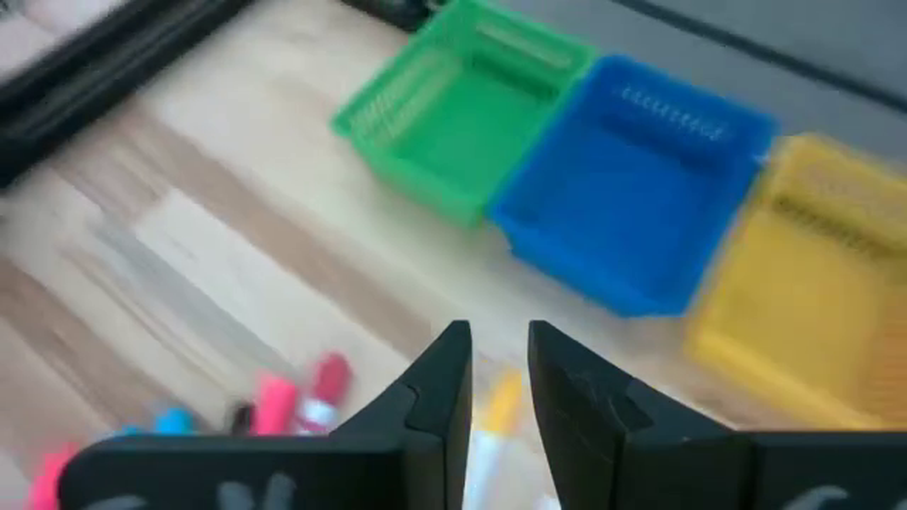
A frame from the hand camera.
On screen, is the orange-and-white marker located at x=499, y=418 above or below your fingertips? below
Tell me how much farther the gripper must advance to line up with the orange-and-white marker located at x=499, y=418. 4.5 inches
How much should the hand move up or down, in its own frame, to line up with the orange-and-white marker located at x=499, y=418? 4.8 inches down
